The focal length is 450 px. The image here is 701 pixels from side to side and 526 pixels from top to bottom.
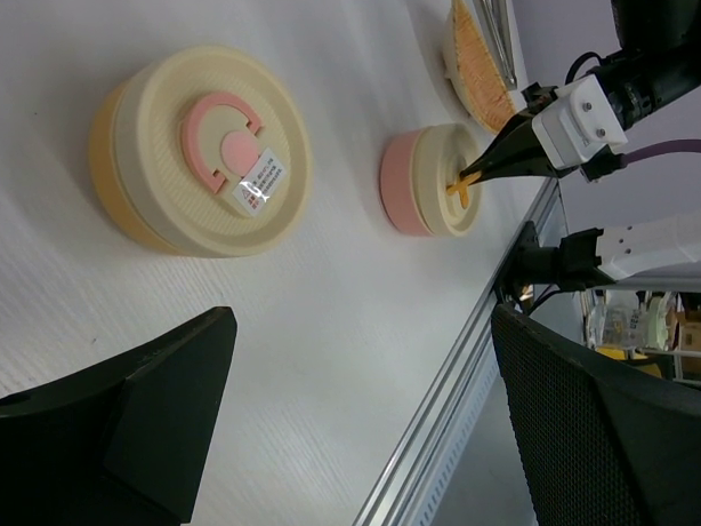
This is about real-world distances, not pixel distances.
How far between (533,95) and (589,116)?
115 millimetres

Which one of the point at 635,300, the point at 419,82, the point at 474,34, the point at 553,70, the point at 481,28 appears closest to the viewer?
the point at 419,82

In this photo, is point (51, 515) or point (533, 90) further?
point (533, 90)

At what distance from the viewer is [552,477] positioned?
0.10 meters

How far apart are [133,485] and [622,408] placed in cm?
9.1

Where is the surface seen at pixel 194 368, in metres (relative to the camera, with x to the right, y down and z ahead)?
(-0.040, 0.027, 0.116)

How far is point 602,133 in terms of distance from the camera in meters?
0.29

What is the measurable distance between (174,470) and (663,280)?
1118mm

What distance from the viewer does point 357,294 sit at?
1.423 feet

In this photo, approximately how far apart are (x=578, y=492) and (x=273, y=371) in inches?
11.31

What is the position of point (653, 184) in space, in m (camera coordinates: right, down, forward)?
(0.603, -0.155, 0.869)

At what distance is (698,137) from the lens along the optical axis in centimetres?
77.9

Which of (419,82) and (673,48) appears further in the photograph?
(419,82)

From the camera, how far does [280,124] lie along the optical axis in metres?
0.28

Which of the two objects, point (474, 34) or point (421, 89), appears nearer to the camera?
point (421, 89)

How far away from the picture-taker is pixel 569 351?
0.10 m

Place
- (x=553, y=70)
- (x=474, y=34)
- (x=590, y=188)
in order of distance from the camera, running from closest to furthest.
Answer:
(x=474, y=34) < (x=553, y=70) < (x=590, y=188)

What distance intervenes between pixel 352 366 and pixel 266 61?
10.87 inches

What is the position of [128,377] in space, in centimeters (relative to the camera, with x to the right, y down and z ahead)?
(-4.3, 2.2, 8.7)

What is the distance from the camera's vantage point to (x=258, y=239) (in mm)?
260

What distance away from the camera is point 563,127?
29.3 cm

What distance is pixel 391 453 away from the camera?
476 millimetres

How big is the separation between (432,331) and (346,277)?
17.5cm
